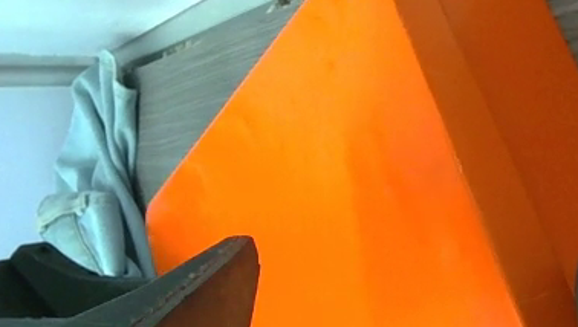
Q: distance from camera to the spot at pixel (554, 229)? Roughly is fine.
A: about 153 millimetres
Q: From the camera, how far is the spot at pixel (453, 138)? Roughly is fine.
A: about 152 millimetres
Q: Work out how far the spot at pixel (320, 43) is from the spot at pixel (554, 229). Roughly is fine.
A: about 83 millimetres
